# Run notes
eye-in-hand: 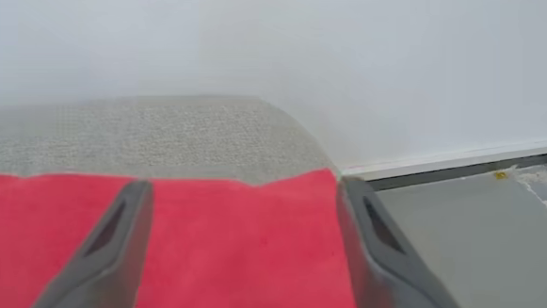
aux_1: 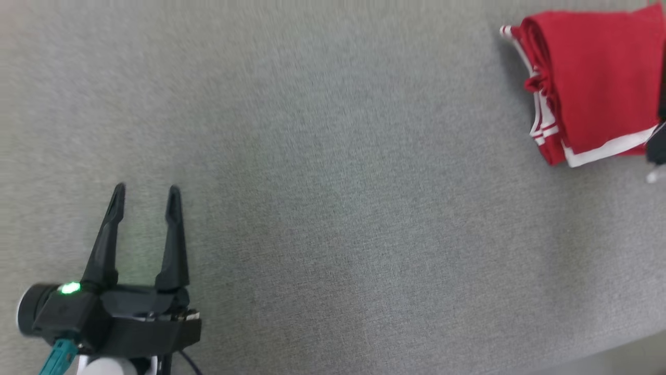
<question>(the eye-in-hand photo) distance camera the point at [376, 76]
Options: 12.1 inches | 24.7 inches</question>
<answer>24.7 inches</answer>
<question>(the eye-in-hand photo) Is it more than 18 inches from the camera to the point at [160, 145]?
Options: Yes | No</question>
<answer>No</answer>
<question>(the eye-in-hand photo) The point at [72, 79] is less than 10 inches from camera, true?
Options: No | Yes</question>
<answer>No</answer>
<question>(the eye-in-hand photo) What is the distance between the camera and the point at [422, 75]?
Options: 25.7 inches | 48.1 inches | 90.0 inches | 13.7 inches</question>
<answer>25.7 inches</answer>
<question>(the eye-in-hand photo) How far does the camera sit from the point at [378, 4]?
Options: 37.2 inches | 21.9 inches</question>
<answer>21.9 inches</answer>
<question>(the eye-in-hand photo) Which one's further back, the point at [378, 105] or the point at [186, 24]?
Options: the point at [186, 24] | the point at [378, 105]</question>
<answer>the point at [378, 105]</answer>
